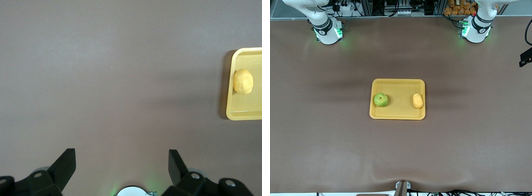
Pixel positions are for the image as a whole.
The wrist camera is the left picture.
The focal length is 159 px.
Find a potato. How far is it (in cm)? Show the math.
Pixel: (243, 81)
Opposite edges: (242, 94), (244, 69)
Apparent span = √((244 − 242)² + (94 − 69)²) = 25 px
True span ≈ 8.9 cm
Depth = focal length × true span / apparent span = 159 × 8.9 / 25 = 56.6 cm
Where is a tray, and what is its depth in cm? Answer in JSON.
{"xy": [246, 114], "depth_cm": 60.3}
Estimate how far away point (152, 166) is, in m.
0.66
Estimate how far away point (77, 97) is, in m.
0.60
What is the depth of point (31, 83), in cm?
59.1
